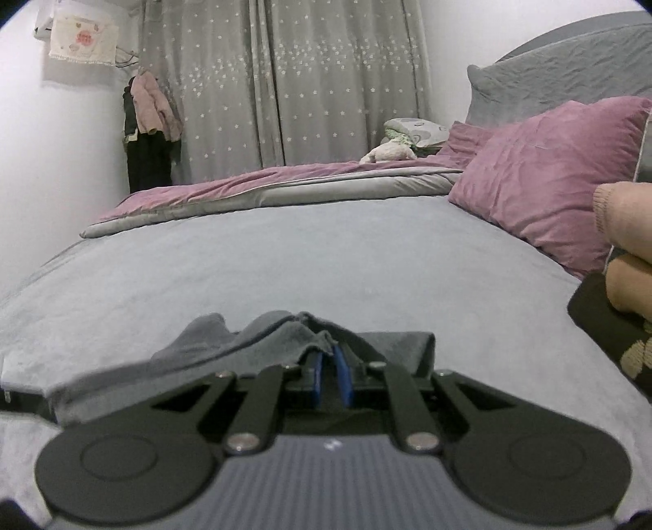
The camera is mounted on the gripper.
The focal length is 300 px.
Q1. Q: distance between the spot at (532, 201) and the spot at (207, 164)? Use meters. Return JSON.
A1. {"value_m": 2.486}

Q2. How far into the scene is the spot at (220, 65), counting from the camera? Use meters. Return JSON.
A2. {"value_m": 1.984}

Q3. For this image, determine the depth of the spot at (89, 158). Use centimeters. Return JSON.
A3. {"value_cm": 162.0}

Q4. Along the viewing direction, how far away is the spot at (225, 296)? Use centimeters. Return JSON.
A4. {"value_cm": 50.4}

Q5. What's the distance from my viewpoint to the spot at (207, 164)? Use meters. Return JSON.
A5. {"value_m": 2.316}

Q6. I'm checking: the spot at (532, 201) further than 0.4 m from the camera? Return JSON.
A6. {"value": true}

